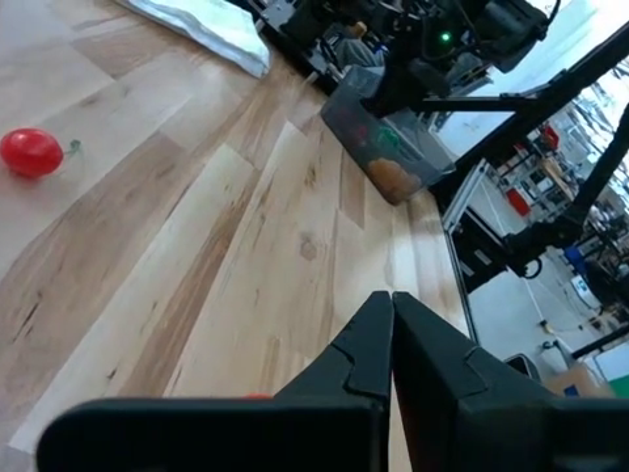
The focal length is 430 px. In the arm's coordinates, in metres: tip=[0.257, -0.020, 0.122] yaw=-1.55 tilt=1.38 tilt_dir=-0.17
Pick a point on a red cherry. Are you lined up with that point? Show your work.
Red cherry: at (29, 148)
Where the gripper would land if it went straight down: below the image
Error right in the image ≈ -0.123 m
Error up in the image ≈ 0.119 m
Image right, in the arm's axes = (cos(yaw), sin(yaw)) = (cos(-1.55), sin(-1.55)) = (0.021, -1.000)
Image up, in the arm's axes = (-sin(yaw), cos(yaw)) = (1.000, 0.021)
Move = error right × image right + error up × image up = -0.123 × (0.021, -1.000) + 0.119 × (1.000, 0.021) = (0.116, 0.125) m
Goal = tip + move = (0.257, -0.020) + (0.116, 0.125) = (0.373, 0.105) m
Length of the move = √(0.116² + 0.125²) = 0.171 m
Lined up (within 0.02 m)? 0.171 ≥ 0.02, so no
